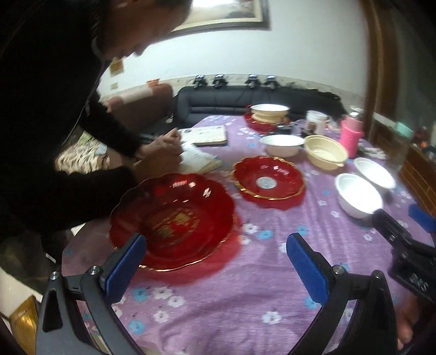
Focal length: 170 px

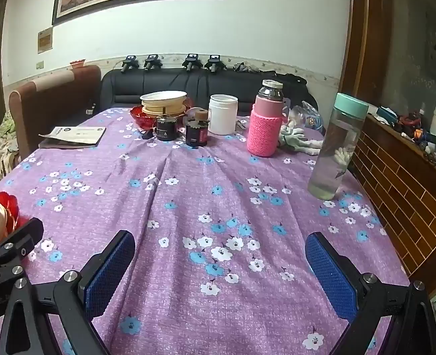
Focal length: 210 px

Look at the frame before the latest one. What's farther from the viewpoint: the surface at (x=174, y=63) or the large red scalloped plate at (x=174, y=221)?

the surface at (x=174, y=63)

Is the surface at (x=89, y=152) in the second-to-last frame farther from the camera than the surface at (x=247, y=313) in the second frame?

yes

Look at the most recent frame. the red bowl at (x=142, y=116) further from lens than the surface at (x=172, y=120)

yes

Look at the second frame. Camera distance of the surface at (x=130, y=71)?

approximately 1498 mm

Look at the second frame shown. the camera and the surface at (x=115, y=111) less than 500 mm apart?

no

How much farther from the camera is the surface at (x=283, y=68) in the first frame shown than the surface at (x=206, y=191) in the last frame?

958 mm

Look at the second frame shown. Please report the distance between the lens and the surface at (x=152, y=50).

approximately 1538 mm

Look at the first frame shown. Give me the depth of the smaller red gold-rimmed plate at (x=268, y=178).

approximately 381 mm

